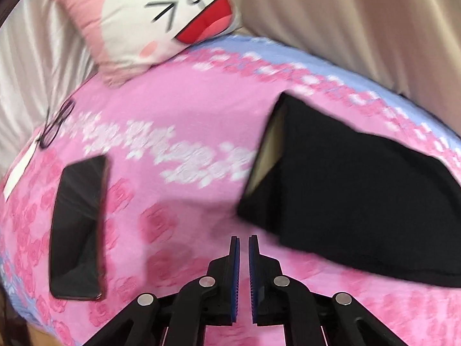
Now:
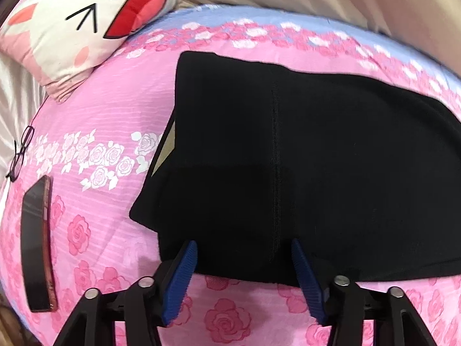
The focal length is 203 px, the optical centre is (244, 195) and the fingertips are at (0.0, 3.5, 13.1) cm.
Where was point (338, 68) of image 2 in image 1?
[372, 127]
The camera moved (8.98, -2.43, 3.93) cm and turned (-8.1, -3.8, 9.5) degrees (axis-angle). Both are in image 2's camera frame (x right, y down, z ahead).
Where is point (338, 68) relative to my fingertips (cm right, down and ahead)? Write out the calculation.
In image 1: (372, 127)
Lens distortion: too large to triangulate
Estimated depth ≈ 20.8 cm
Right of the camera ≈ 12.5 cm
Down from the camera ≈ -16.8 cm
Offset = (right, down, depth) - fingertips = (12.5, -16.8, 20.8) - (0.0, 3.5, 13.1) = (12.5, -20.3, 7.7) cm
Between the fingers? no
